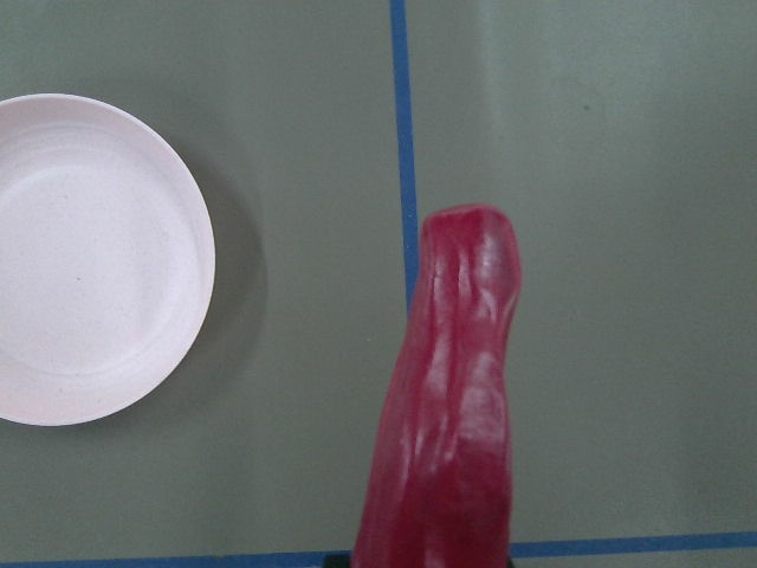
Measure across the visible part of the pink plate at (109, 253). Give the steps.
Real span ≈ 18.9 cm
Edges: (107, 105), (107, 414)
Span in pixels = 414 − 105 = 309 px
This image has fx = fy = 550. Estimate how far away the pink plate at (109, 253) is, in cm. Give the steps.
Depth = focal length × real span / span in pixels = 550 × 18.9 / 309 = 33.6 cm
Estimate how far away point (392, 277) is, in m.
0.362
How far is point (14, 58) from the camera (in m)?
0.364
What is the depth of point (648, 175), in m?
0.362
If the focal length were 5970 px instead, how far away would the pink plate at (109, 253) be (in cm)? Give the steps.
Depth = focal length × real span / span in pixels = 5970 × 18.9 / 309 = 365.2 cm
